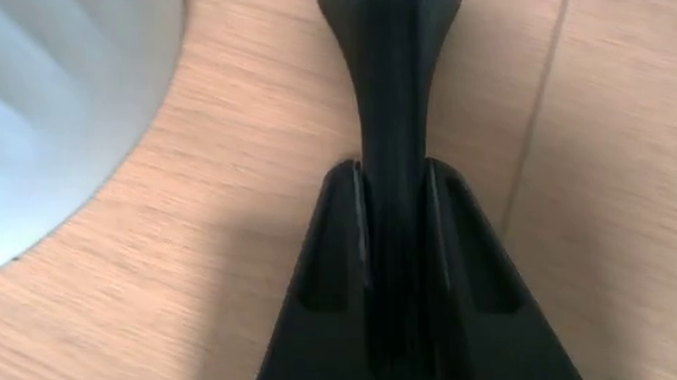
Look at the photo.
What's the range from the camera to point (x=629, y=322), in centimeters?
12.3 centimeters
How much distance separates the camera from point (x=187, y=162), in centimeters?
14.8 centimeters
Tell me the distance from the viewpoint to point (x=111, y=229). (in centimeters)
14.1 centimeters
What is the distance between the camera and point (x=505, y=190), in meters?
0.140 meters
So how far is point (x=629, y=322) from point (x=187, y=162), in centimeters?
14.0 centimeters
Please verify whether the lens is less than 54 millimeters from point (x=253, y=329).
nope
